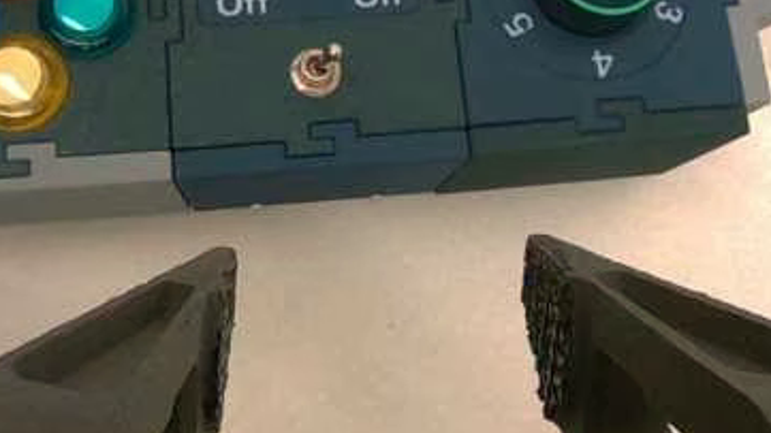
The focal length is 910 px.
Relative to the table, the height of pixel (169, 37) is 8.6cm.
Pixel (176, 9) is 8.6cm above the table.
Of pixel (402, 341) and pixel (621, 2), pixel (621, 2) is higher.
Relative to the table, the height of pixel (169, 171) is 8.5cm.
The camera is 37.8cm above the table.
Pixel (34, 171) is 8.6cm above the table.
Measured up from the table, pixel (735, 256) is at 0.0cm.
